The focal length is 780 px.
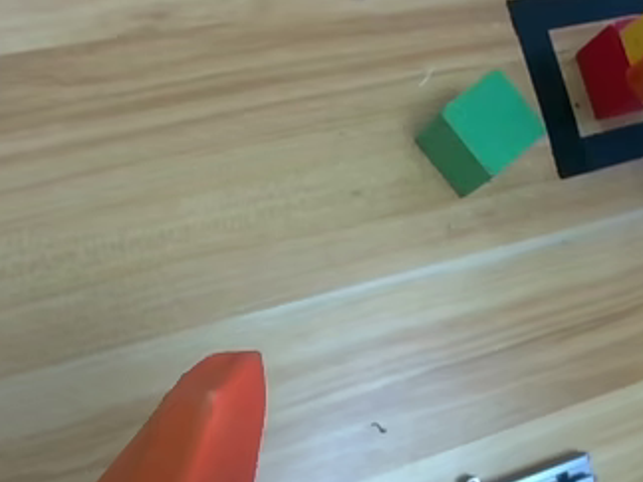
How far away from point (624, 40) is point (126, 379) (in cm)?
29.3

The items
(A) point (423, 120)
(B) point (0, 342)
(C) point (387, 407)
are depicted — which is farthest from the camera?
(A) point (423, 120)

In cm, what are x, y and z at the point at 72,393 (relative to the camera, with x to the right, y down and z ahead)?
(-10.7, 6.7, 35.2)

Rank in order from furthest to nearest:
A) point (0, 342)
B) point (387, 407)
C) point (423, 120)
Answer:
point (423, 120) → point (387, 407) → point (0, 342)

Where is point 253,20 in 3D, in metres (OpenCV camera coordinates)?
(-0.032, -0.106, 0.403)

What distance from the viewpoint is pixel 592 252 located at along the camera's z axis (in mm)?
413

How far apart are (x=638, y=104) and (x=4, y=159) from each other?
31.0 centimetres

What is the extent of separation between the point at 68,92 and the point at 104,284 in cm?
8.9

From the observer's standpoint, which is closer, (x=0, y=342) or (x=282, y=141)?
(x=0, y=342)

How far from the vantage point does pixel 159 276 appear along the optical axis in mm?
370

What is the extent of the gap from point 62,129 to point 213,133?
0.215 feet

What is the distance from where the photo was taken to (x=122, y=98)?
384 millimetres

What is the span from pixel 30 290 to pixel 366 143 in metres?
0.17

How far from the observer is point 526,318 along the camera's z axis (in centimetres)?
39.8

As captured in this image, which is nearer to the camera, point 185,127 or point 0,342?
point 0,342

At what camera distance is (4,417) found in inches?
13.59

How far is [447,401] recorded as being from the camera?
38.1 centimetres

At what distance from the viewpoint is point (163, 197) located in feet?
1.24

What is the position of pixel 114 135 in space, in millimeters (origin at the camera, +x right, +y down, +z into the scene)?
(-93, -47, 379)

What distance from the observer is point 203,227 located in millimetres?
378

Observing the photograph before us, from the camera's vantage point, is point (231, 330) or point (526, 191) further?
point (526, 191)

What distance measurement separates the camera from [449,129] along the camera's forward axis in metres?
0.37

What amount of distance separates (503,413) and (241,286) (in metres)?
0.14
